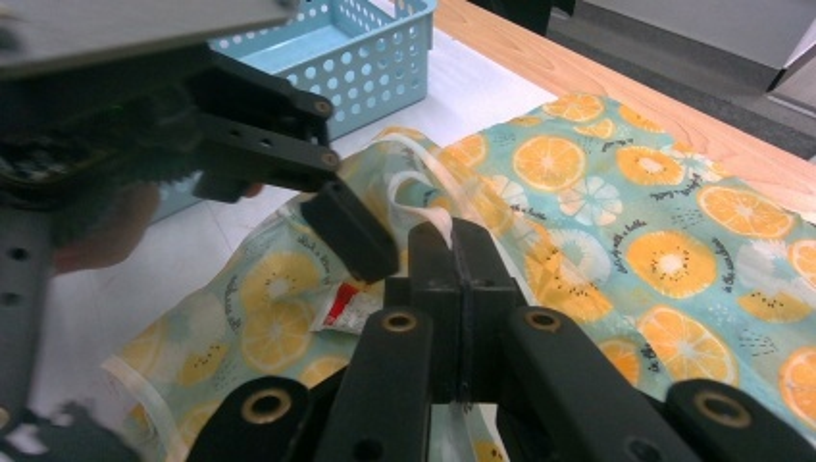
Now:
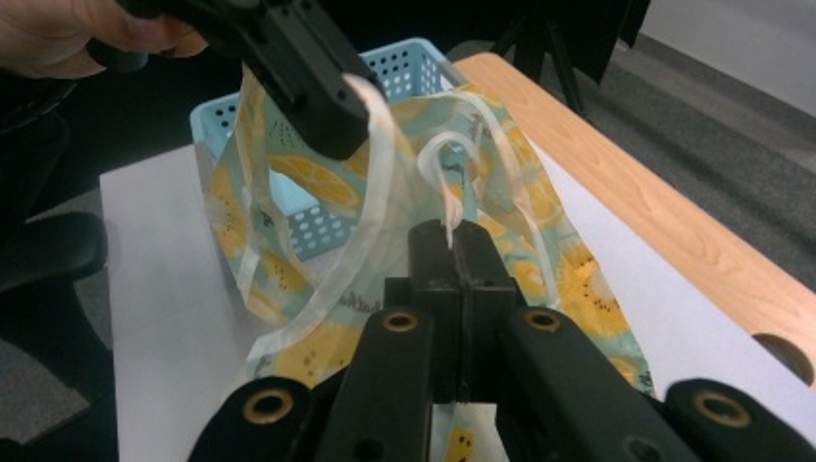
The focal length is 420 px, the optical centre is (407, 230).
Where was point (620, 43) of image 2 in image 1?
[558, 12]
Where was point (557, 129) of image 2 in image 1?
[502, 43]
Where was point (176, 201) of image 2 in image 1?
hidden
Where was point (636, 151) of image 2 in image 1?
hidden
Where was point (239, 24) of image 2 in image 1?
moved
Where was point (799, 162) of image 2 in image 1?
[745, 107]
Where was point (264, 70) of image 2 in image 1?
moved
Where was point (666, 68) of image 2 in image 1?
[608, 31]
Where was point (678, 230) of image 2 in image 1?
[655, 123]
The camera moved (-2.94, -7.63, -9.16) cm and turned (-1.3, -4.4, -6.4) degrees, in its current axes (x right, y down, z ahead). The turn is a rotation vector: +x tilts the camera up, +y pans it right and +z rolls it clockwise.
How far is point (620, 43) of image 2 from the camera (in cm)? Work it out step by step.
Same point in image 1: (558, 12)
Lens distortion: small
With the camera's turn undone = (558, 12) rotated by (1.3, 4.4, 6.4) degrees = (623, 13)
Disparity in y = 13 - 43 = -30 px
Pixels from centre = 13 - 230 = -217 px
Depth = (focal length * move down - pixels from centre * move ahead) / disparity = (420 * (-7.63) - (-217) * (-9.16)) / (-30) = (-3204.6 - 1987.72) / (-30) = -5192.32 / (-30) = 173.1 cm
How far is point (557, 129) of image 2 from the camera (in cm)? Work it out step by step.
Same point in image 1: (502, 43)
Lens distortion: small
With the camera's turn undone = (502, 43) rotated by (1.3, 4.4, 6.4) degrees = (559, 41)
Disparity in y = 41 - 129 = -88 px
Pixels from centre = 41 - 230 = -189 px
Depth = (focal length * move down - pixels from centre * move ahead) / disparity = (420 * (-7.63) - (-189) * (-9.16)) / (-88) = (-3204.6 - 1731.24) / (-88) = -4935.84 / (-88) = 56.1 cm
